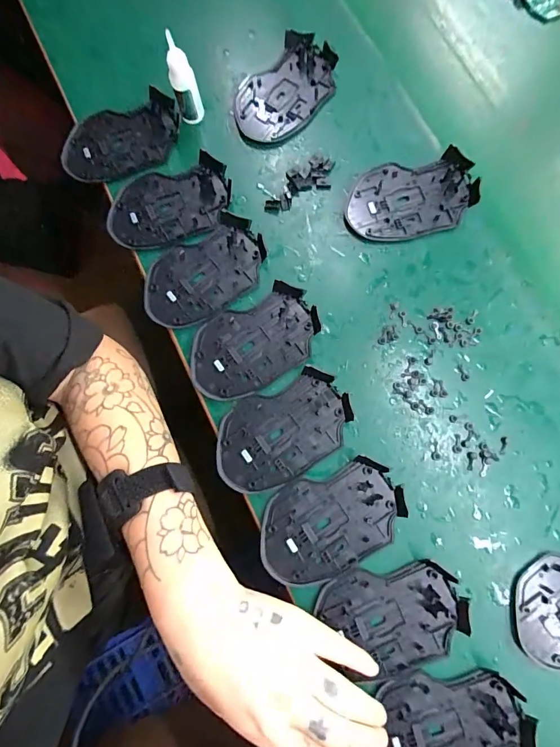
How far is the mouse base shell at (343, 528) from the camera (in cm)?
30.0
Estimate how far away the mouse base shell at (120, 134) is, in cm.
37.2
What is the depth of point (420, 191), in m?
0.34
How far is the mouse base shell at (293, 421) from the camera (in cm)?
31.4
